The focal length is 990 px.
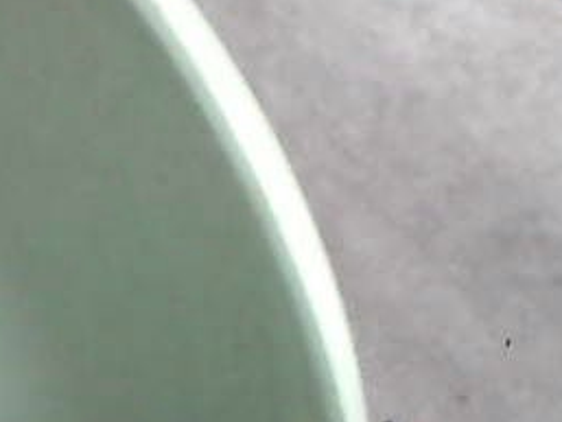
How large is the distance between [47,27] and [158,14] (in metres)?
0.039

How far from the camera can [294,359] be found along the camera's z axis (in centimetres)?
13.0

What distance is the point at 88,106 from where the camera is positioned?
0.448 feet

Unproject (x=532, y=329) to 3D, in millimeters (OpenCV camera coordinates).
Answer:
(129, 61, 499)

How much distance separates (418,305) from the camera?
1.576 feet

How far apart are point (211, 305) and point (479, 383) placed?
344mm

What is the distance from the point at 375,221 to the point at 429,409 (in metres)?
0.114

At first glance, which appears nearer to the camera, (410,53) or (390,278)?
(390,278)

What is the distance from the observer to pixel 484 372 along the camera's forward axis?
464 mm

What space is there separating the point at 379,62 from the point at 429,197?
11.6cm

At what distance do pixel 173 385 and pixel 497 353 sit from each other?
0.353 m

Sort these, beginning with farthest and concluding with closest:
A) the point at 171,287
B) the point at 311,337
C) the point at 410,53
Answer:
the point at 410,53 → the point at 171,287 → the point at 311,337

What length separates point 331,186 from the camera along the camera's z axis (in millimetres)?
518

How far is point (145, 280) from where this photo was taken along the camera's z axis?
0.144m

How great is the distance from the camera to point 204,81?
102 mm

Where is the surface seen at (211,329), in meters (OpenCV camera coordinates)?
(-0.010, 0.017, 0.139)

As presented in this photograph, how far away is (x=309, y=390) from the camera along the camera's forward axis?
13.0 cm

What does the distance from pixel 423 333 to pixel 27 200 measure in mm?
337

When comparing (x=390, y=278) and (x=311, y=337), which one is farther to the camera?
(x=390, y=278)

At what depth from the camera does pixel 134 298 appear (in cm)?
14.7

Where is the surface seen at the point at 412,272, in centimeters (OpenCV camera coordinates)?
(6.6, 3.1, 49.6)

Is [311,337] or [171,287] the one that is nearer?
[311,337]

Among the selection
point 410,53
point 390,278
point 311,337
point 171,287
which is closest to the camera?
point 311,337
